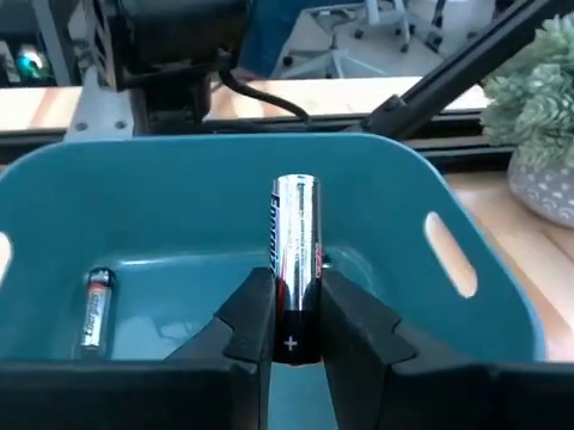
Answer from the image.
what's the gap in depth from the silvery battery at <294, 227> to the point at <437, 106>
I need it in cm. Answer in JSON.
Answer:
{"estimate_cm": 18.2}
what's the gap in depth from the point at <89, 338> to the point at <481, 40>
I need it in cm. Answer in JSON.
Answer:
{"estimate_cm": 8.8}
what's the gap in depth from the point at <524, 308> to the point at <337, 229>
I need it in cm. Answer in JSON.
Answer:
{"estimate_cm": 10.4}
The point at <154, 317> is how far from the camera? I need it in cm. Answer in JSON.
Answer:
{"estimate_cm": 20.2}
Can you measure the silvery battery at <294, 227> to the point at <524, 308>? I need it in cm. Answer in JSON.
Answer:
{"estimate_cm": 9.3}
How far away does the point at <160, 31> sit from the point where this was shot? I need it in cm. Answer in JSON.
Answer:
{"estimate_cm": 20.0}
If you stretched a string from the point at <481, 40> straight to the point at <89, 338>, how long would it be? I need it in cm. Answer in JSON.
Answer:
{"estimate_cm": 30.6}
